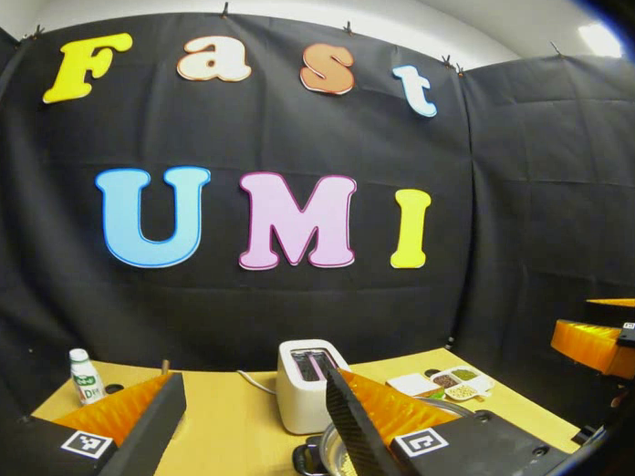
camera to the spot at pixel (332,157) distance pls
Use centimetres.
Roughly 87.3 centimetres from the viewpoint.
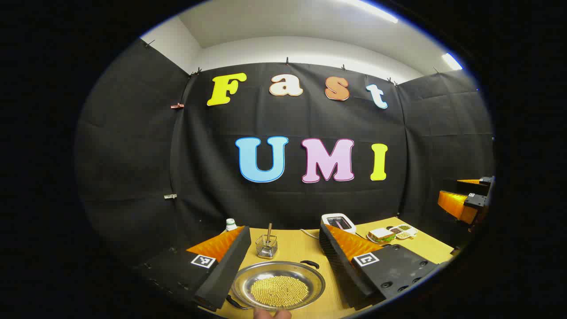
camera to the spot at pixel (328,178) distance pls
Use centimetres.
Roughly 87.8 centimetres from the viewpoint.
